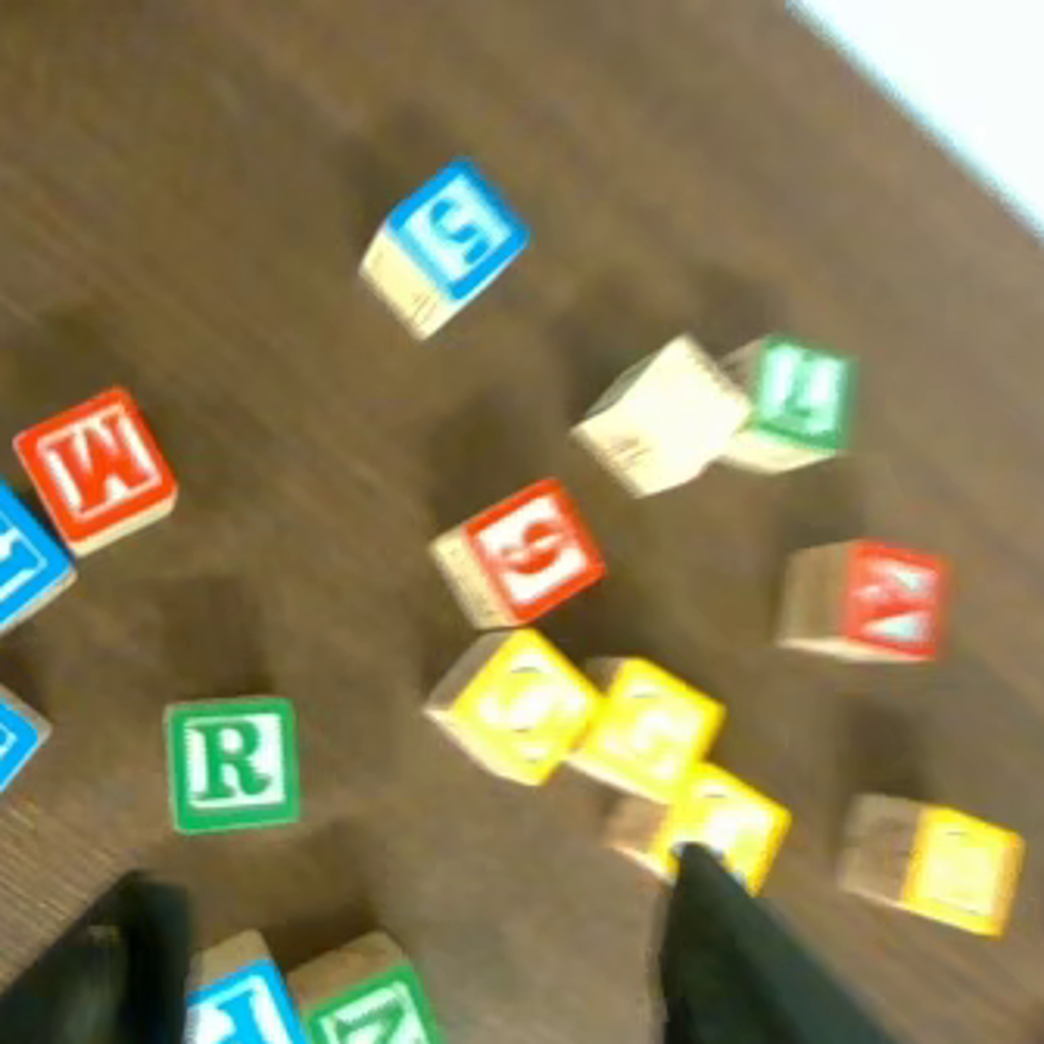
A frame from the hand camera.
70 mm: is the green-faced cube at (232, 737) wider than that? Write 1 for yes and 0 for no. 0
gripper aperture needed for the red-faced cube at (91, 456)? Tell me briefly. Edge to edge, the red-faced cube at (91, 456) spans 31 mm.
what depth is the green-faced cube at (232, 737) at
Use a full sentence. Seen from the camera, the green-faced cube at (232, 737) lies at a depth of 248 mm.
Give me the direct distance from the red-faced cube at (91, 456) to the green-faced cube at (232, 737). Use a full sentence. The estimated distance from the green-faced cube at (232, 737) to the red-faced cube at (91, 456) is 77 mm.
